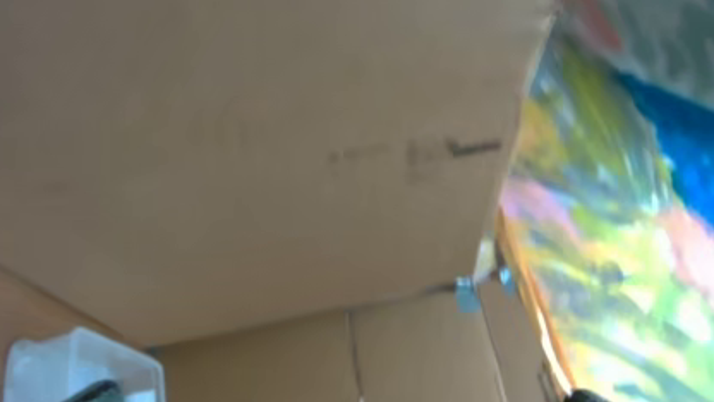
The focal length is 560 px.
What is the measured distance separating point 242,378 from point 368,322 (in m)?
0.316

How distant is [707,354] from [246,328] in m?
1.011

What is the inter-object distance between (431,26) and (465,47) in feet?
0.164

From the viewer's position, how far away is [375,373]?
1.242 metres

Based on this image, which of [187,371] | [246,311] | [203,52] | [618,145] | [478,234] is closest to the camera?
[203,52]

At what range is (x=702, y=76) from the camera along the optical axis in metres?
1.565

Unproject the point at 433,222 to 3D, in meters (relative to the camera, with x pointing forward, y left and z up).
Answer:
(0.930, -0.126, -0.036)

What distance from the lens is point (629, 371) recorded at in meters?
1.196

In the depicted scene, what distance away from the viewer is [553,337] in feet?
4.087

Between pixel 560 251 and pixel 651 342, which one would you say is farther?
pixel 560 251

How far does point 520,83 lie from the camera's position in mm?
623

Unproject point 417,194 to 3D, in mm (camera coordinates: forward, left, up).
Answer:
(829, -89, 9)

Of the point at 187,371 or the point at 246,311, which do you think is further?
the point at 187,371

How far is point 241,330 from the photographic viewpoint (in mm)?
1274

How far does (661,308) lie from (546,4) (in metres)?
0.989

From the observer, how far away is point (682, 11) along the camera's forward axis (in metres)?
1.688

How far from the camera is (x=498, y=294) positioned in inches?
51.29

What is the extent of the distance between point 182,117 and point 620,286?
1.096m

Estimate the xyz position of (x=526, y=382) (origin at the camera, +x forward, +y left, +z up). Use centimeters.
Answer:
(120.5, -36.5, -39.2)

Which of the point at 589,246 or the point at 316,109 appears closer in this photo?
the point at 316,109

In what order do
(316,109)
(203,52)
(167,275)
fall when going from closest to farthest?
(203,52), (316,109), (167,275)

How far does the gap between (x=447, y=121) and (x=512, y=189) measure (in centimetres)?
82.1

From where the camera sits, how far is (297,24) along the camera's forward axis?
50.1 cm
